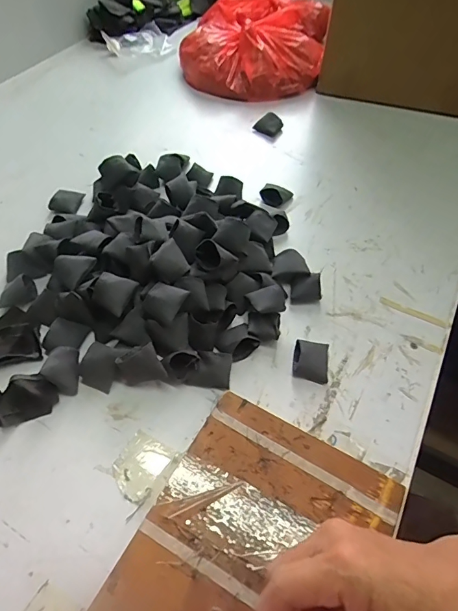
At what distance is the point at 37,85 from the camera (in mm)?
772

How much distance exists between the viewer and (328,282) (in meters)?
0.503

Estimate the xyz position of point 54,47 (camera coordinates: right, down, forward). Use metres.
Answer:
(-0.390, -0.577, 0.927)

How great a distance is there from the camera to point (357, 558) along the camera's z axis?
20.9 cm

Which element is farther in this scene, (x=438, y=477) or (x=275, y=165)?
(x=438, y=477)

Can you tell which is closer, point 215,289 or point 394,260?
point 215,289

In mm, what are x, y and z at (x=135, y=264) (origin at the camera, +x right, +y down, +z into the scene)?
(-101, -45, 449)

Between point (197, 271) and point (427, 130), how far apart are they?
554 mm

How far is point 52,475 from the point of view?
0.363 m

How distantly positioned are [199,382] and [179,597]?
17.5cm

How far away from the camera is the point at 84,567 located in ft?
1.054

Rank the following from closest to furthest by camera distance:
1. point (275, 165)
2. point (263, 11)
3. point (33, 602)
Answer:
1. point (33, 602)
2. point (275, 165)
3. point (263, 11)

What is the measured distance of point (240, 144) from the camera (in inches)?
27.67

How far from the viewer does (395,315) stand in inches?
18.70

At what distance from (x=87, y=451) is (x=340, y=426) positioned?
236 millimetres

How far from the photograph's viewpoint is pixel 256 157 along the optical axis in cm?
68.2

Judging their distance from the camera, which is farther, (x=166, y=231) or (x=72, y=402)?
(x=166, y=231)

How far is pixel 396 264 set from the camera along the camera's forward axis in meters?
0.522

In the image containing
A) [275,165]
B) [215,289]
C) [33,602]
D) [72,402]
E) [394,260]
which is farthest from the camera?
[275,165]

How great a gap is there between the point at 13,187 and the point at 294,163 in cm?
42.5

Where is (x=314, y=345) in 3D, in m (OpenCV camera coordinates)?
(0.092, 0.043, 0.443)

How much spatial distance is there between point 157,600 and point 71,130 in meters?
0.675

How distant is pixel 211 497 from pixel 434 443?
33.30 inches
